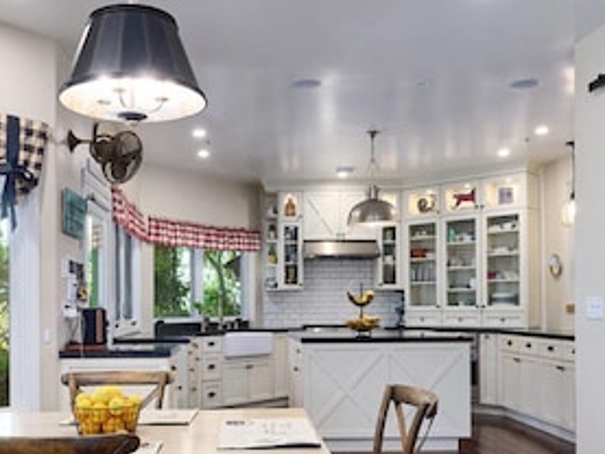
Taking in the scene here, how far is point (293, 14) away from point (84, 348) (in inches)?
90.9

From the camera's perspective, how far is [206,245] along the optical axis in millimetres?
7773

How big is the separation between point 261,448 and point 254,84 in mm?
3324

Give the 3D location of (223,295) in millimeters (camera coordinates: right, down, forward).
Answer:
(-979, 848, 8165)

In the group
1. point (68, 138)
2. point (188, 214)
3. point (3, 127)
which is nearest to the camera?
point (3, 127)

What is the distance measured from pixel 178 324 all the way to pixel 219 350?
0.53m

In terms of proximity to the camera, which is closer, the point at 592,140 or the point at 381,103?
the point at 592,140

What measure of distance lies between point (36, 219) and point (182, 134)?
2.62 meters

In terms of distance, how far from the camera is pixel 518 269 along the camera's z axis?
7430mm

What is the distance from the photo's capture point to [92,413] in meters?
1.99

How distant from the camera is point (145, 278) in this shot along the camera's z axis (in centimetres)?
698

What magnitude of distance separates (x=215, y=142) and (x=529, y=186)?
341 cm

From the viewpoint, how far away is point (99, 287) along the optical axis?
19.2 ft

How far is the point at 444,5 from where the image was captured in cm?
375

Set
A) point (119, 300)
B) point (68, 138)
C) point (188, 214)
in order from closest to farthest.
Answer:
1. point (68, 138)
2. point (119, 300)
3. point (188, 214)

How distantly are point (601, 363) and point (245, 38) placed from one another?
273 cm

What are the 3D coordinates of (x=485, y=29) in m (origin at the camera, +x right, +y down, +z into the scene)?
(1.01, -1.10, 4.08)

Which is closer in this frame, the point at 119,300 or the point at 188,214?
the point at 119,300

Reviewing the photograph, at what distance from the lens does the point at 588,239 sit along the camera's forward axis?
409 centimetres

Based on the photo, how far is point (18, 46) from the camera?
3.72 m

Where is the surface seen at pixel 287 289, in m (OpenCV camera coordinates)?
(-0.21, 0.77, 8.24)

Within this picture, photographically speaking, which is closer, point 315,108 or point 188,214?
point 315,108

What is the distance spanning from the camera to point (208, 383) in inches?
261
